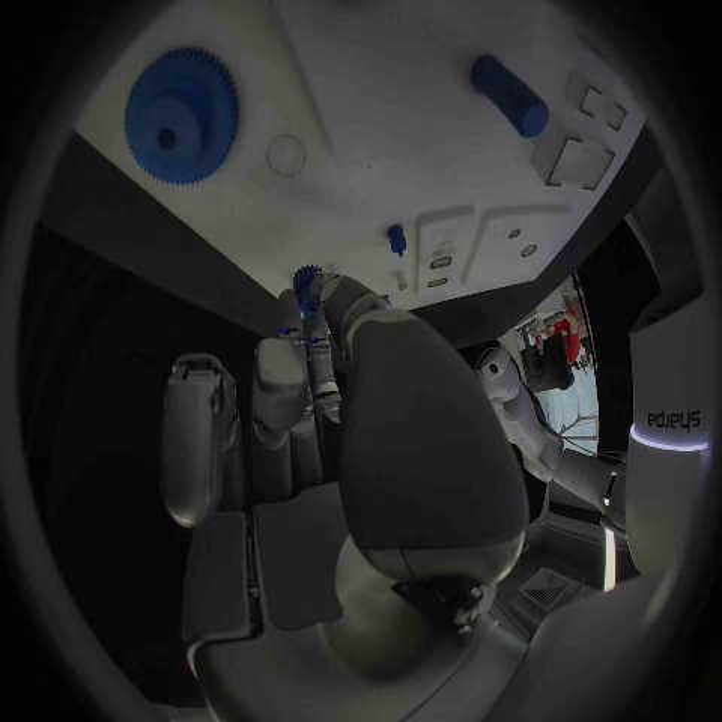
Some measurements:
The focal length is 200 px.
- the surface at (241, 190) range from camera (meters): 0.10
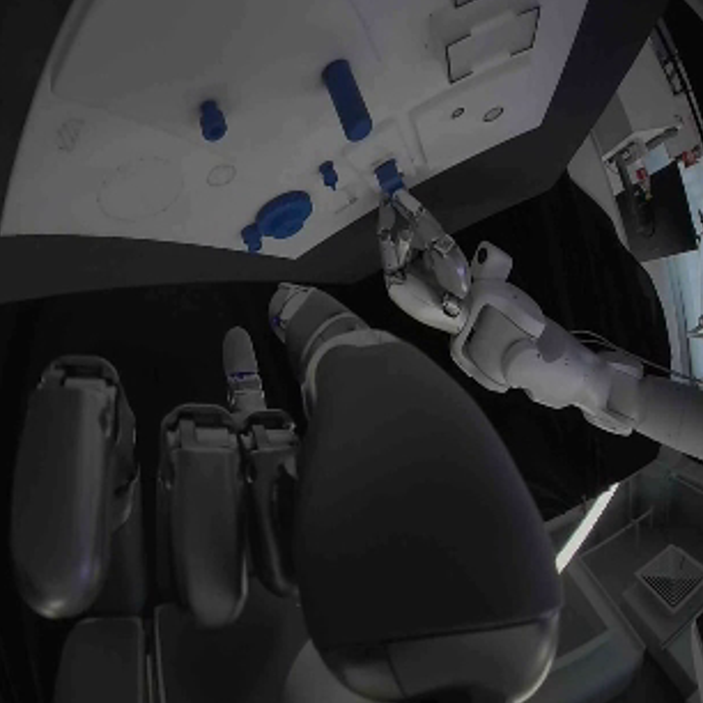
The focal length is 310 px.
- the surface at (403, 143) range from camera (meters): 0.28
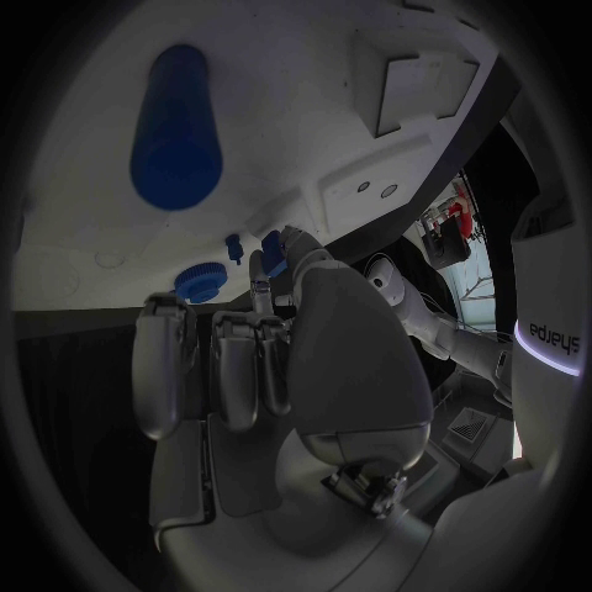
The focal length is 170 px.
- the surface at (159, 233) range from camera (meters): 0.09
